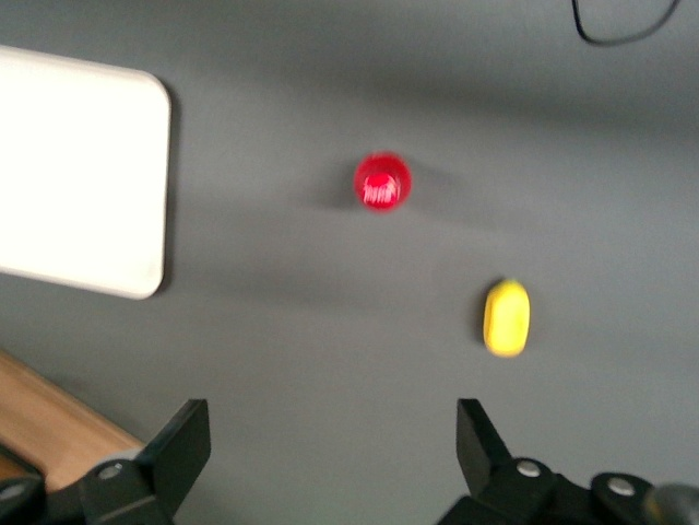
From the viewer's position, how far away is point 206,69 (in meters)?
0.458

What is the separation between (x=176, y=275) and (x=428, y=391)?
0.355 meters

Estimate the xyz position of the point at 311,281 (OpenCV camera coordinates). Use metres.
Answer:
(-0.052, 0.023, 0.517)

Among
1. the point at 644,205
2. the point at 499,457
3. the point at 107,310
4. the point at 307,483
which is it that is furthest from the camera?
the point at 307,483

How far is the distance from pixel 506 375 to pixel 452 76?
363 millimetres

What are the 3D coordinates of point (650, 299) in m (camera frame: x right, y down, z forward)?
(0.349, 0.042, 0.491)

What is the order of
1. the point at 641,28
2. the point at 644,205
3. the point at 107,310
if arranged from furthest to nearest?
1. the point at 107,310
2. the point at 644,205
3. the point at 641,28

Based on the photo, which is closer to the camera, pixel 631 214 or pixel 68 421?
pixel 631 214

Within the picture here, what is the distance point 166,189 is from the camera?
498mm

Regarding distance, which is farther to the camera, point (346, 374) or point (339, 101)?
point (346, 374)

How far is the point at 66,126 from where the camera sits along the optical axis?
1.589 feet

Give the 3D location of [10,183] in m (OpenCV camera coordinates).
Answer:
(-0.420, -0.097, 0.508)

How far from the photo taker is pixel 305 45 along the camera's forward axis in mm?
444

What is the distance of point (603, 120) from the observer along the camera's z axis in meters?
0.443

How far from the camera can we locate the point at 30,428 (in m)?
0.528

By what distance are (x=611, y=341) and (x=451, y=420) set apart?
0.221m

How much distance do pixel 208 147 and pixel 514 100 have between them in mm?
342

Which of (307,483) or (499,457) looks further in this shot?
(307,483)

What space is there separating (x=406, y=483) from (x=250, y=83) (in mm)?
556

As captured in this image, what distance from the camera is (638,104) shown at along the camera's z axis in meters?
0.436

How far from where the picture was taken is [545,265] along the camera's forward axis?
48.9 centimetres

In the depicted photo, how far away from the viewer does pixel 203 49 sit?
1.483ft

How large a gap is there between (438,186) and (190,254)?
12.20 inches
